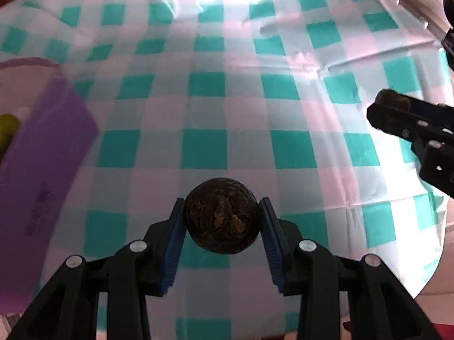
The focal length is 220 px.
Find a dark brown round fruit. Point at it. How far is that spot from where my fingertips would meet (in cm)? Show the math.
Where the fingertips would meet: at (223, 208), depth ≈ 13.1 cm
Dark brown round fruit: at (221, 215), depth ≈ 10.0 cm
Forward = object depth − fingertip depth = 10.0 − 13.1 = -3.1 cm
Right of the fingertips ≈ -0.1 cm
Down from the fingertips ≈ -0.5 cm
Straight-line distance = √(forward² + right² + down²) = √((-3.1)² + (-0.1)² + (-0.5)²) = 3.1 cm
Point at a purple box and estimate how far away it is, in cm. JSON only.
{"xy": [33, 172], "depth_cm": 16.4}
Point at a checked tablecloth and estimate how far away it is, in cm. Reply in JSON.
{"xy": [210, 56], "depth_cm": 35.8}
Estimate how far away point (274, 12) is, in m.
0.395
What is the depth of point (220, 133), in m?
0.281
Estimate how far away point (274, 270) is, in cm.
7.6
